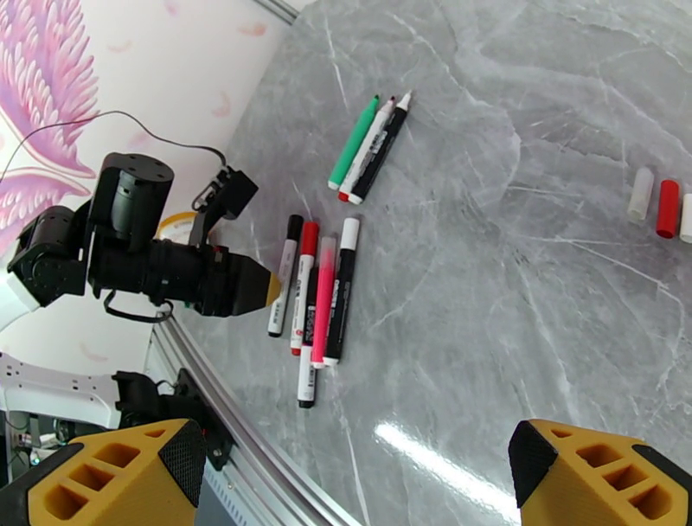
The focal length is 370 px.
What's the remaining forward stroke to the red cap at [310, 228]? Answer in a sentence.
The approach-axis offset between the TCP and the red cap at [310, 228] is 0.319 meters.

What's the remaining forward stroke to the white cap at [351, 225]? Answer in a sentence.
The approach-axis offset between the TCP and the white cap at [351, 225] is 0.284 meters.

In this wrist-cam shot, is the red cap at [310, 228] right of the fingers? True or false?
false

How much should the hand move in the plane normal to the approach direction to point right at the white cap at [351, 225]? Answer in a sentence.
In gripper coordinates, pointing the fingers straight at the white cap at [351, 225] calls for a shift of 0.006 meters to the left and 0.047 meters down.

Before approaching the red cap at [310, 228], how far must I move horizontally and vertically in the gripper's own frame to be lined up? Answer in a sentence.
The in-plane displacement from the gripper axis to the red cap at [310, 228] amounts to 0.051 meters to the left and 0.064 meters down.

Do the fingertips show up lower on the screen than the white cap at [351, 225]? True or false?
True.

